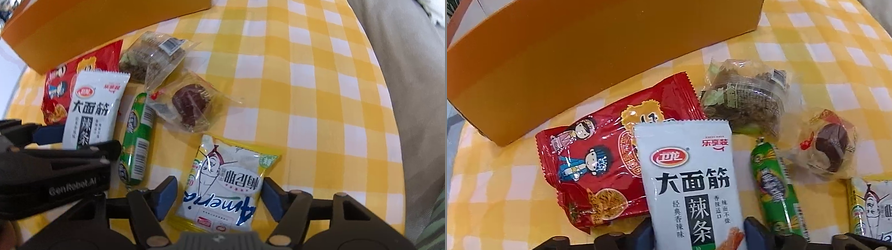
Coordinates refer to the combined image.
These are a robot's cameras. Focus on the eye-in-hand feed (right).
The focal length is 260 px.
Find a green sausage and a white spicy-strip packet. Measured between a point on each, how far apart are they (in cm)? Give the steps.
Green sausage: at (779, 193), depth: about 15.0 cm
White spicy-strip packet: at (691, 193), depth: about 13.5 cm
Offset across the image: about 5.1 cm
Depth offset = 15.0 - 13.5 = 1.5 cm
Distance = sqrt(offset across the image^2 + depth offset^2) = sqrt(5.1^2 + 1.5^2) = 5.3 cm
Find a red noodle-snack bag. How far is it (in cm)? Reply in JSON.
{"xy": [588, 165], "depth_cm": 15.1}
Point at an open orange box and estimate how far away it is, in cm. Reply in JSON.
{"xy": [595, 34], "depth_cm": 16.1}
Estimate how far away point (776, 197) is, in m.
0.150
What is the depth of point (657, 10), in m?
0.172
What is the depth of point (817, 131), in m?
0.165
